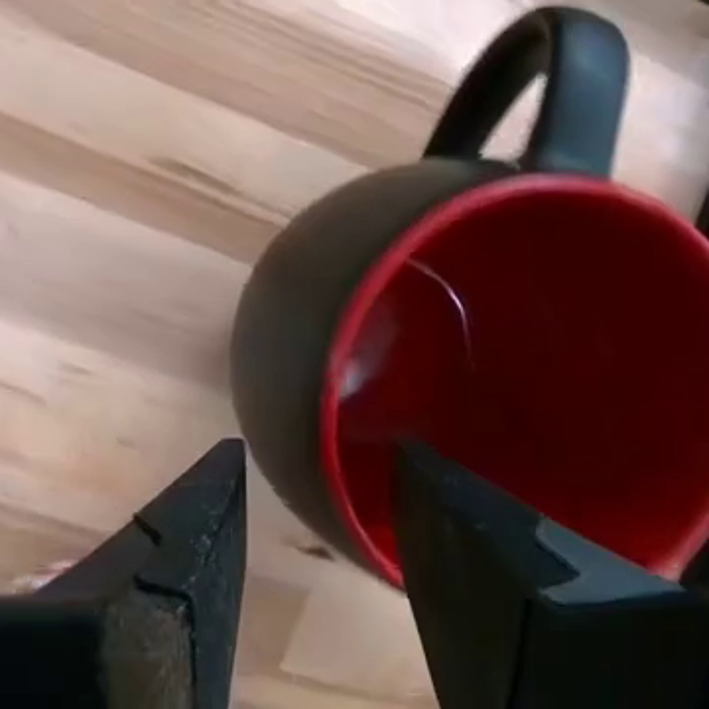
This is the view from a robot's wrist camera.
Does the right side of the frame lie nearer to the handle located at (560, 42) than the left side does?
yes
For 'the gripper does not have the dark red mug located at (495, 312) on its ___ side' to be accurate in the camera view, which word goes in the blank, right or left?
left
Measuring distance in pixels from the image's bottom edge, which of the handle located at (560, 42) or the dark red mug located at (495, 312) is farther?
the handle
Which direction, left or right, would the dark red mug located at (495, 312) travel in this view if relocated to the gripper's other side?
left
